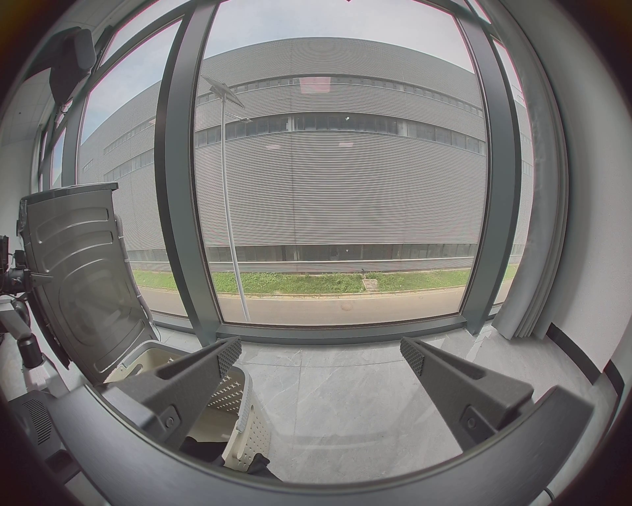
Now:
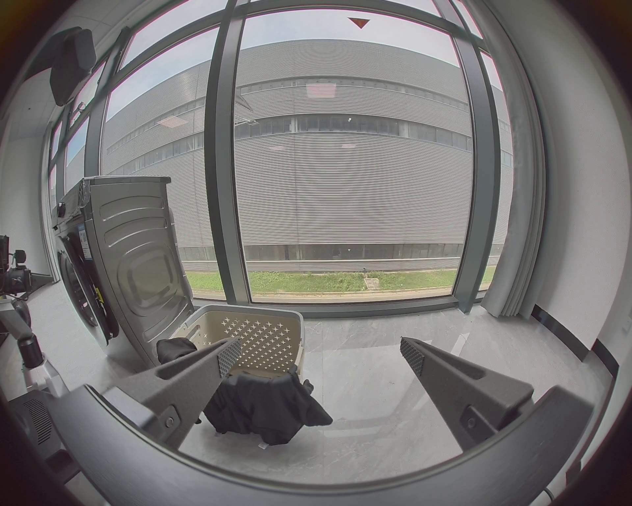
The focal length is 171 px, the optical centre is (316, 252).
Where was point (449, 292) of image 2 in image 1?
[456, 308]
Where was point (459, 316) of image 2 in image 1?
[467, 339]
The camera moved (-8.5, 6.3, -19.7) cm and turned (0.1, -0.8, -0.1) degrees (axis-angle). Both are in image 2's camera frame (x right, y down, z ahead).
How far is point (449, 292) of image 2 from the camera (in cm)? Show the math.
Match in image 1: (456, 308)
Lens distortion: too large to triangulate
Depth ≈ 103.2 cm
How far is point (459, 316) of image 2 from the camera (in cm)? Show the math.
Match in image 1: (467, 339)
Lens distortion: too large to triangulate
Depth ≈ 89.1 cm
